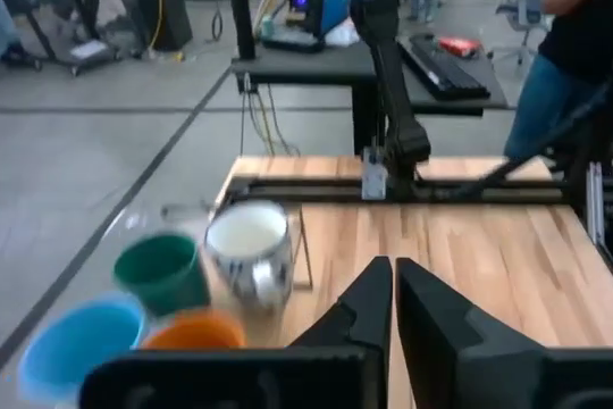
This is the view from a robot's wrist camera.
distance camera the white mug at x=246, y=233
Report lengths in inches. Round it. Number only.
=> 20
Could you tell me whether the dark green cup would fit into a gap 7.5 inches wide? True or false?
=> true
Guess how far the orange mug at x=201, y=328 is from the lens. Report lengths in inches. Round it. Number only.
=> 13
